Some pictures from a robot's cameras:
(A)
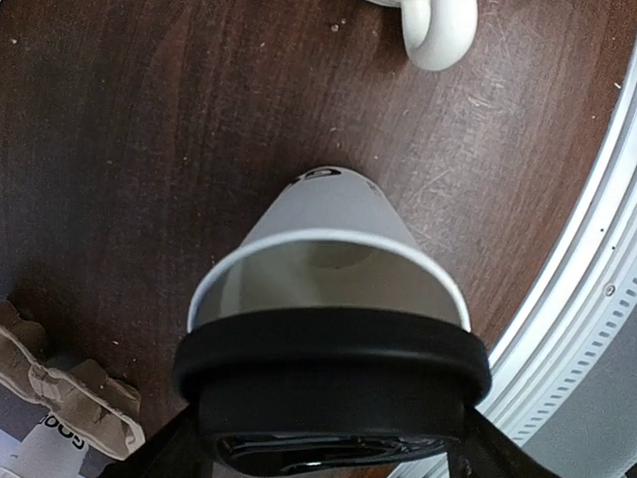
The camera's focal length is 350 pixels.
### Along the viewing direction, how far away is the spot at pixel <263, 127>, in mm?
184 millimeters

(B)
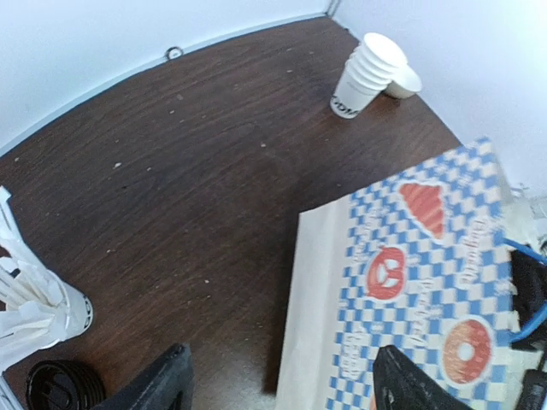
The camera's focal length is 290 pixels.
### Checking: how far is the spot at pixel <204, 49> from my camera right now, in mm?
554 millimeters

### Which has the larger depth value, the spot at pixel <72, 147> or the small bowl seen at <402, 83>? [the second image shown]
The small bowl seen at <402, 83>

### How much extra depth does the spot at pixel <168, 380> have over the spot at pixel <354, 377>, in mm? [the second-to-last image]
199 millimeters

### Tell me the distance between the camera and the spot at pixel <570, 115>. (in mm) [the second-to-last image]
169 millimeters

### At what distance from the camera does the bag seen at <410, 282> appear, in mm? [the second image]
213 millimeters

